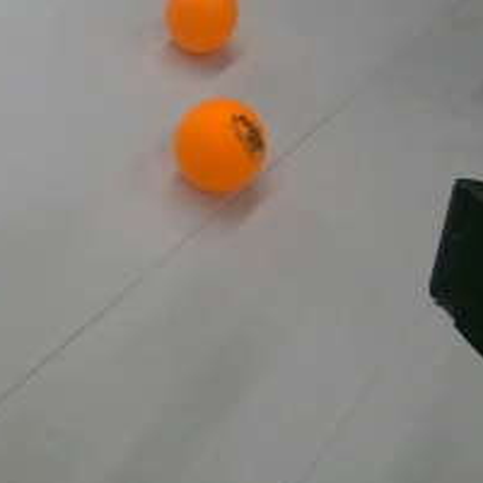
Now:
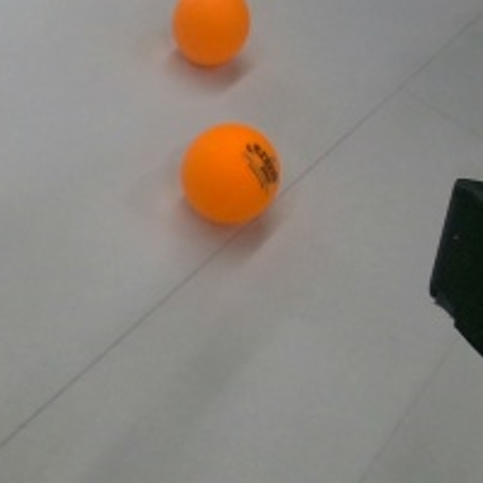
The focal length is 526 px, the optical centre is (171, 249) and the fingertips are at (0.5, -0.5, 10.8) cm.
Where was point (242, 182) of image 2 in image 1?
[231, 151]
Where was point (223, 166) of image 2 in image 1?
[212, 137]
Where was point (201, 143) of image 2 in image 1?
[191, 118]
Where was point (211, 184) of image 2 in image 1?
[202, 155]
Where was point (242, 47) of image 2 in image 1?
[232, 35]
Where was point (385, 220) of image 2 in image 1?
[370, 190]
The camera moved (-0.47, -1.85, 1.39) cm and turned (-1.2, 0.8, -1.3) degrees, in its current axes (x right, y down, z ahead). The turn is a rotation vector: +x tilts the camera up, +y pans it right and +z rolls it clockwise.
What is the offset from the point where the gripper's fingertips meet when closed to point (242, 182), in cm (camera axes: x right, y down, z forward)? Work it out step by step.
In image 1: (231, 151)
Lens distortion: small
Without the rotation = (231, 151) rotated by (1.2, -0.8, 1.3) degrees = (226, 141)
Shift in y = 141 - 182 = -41 px
Pixels from centre = 141 - 249 = -108 px
Depth = (focal length * move down - pixels from centre * move ahead) / shift = (526 * (-1.85) - (-108) * 1.39) / (-41) = (-973.1 - (-150.12)) / (-41) = -822.98 / (-41) = 20.1 cm
Right of the camera = (x - centre x) * depth / focal length = (242 - 171) * 20.1 / 526 = 2.7 cm
Down from the camera = (y - centre y) * depth / focal length = (182 - 249) * 20.1 / 526 = -2.6 cm
Offset = (right, down, depth) - fingertips = (2.7, -2.6, 20.1) - (0.5, -0.5, 10.8) = (2.2, -2.1, 9.3) cm
Would closing now pinch that exact spot? no
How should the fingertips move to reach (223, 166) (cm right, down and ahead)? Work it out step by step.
In image 1: (212, 137)
Lens distortion: small
Without the rotation = (212, 137) rotated by (1.2, -0.8, 1.3) degrees = (207, 126)
Shift in y = 126 - 166 = -40 px
Pixels from centre = 126 - 249 = -123 px
Depth = (focal length * move down - pixels from centre * move ahead) / shift = (526 * (-1.85) - (-123) * 1.39) / (-40) = (-973.1 - (-170.97)) / (-40) = -802.13 / (-40) = 20.1 cm
Right of the camera = (x - centre x) * depth / focal length = (223 - 171) * 20.1 / 526 = 2.0 cm
Down from the camera = (y - centre y) * depth / focal length = (166 - 249) * 20.1 / 526 = -3.2 cm
Offset = (right, down, depth) - fingertips = (2.0, -3.2, 20.1) - (0.5, -0.5, 10.8) = (1.5, -2.7, 9.3) cm
Would closing now pinch that exact spot? no
